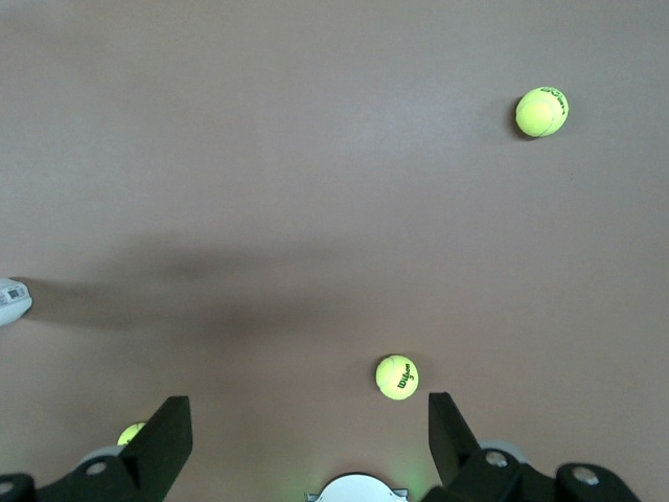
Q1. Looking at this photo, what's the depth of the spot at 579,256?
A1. 637 mm

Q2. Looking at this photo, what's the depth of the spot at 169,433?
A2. 131 mm

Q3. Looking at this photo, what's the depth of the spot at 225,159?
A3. 633 mm

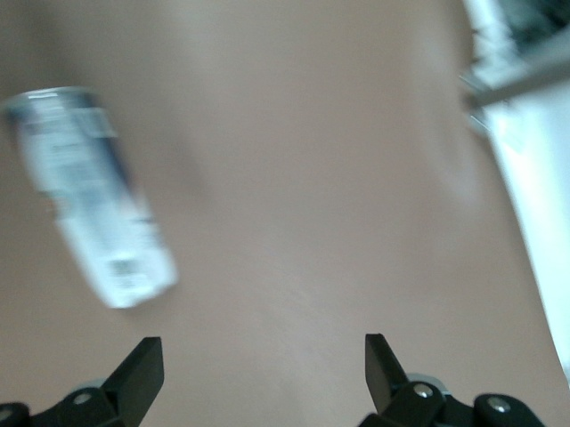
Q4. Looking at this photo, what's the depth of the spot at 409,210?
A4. 472 mm

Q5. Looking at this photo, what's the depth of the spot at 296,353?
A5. 446 mm

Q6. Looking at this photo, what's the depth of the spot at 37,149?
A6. 329 mm

